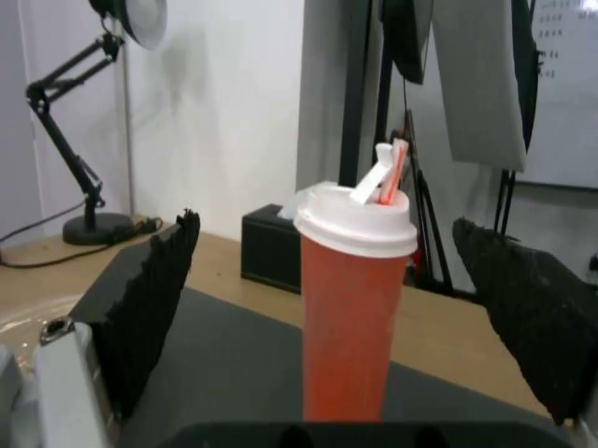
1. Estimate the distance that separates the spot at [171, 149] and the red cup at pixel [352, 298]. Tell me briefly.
76.1 cm or so.
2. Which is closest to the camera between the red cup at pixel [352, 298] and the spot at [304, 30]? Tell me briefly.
The red cup at pixel [352, 298] is nearer.
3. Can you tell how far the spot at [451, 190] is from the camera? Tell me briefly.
Its depth is about 241.3 cm.
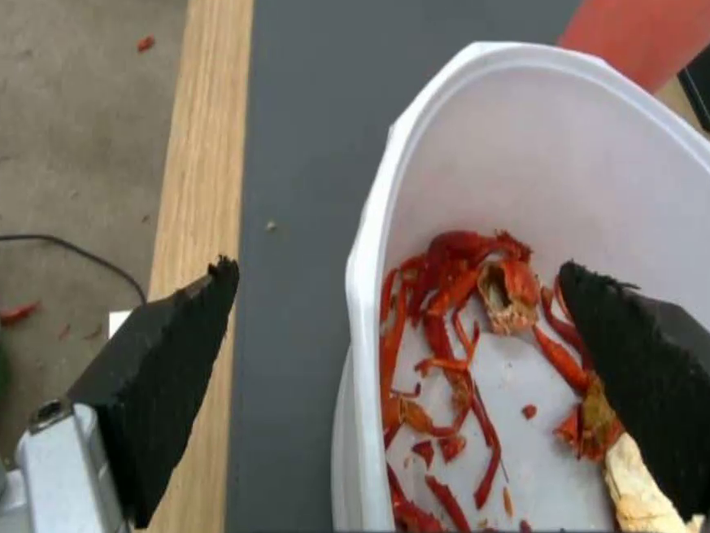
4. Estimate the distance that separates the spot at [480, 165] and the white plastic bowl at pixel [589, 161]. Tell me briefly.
5.4 cm or so.
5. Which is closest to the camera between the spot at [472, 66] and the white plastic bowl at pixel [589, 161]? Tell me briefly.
The spot at [472, 66] is nearer.
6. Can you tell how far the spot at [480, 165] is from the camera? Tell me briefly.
Its depth is about 19.3 cm.
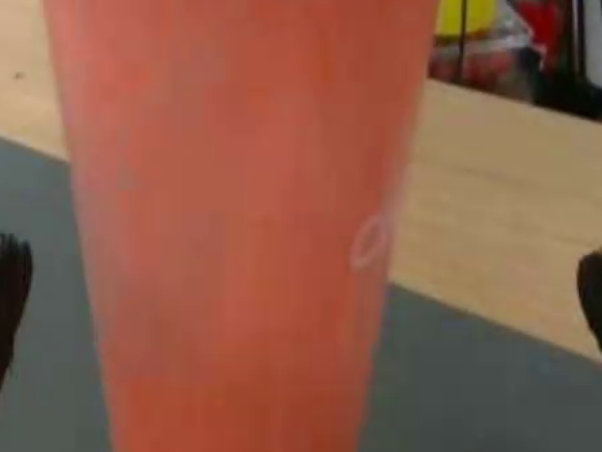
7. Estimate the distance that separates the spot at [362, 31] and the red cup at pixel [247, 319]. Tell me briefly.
4.4 cm or so.
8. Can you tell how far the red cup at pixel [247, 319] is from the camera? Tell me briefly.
Its depth is about 12.0 cm.
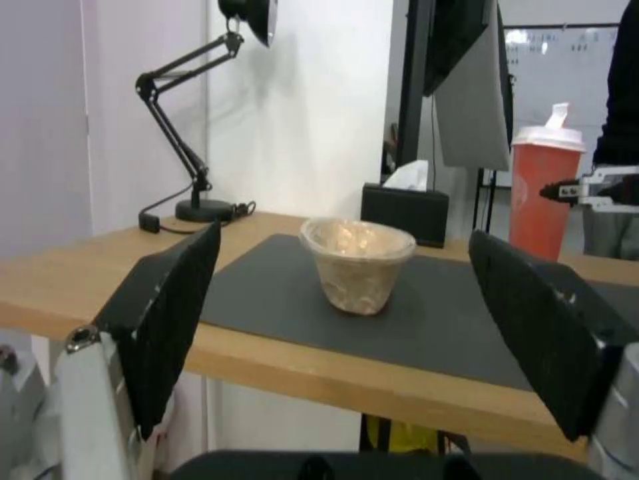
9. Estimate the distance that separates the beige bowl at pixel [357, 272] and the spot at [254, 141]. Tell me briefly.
70.0 cm or so.
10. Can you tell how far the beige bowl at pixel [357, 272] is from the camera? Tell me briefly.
Its depth is about 35.5 cm.
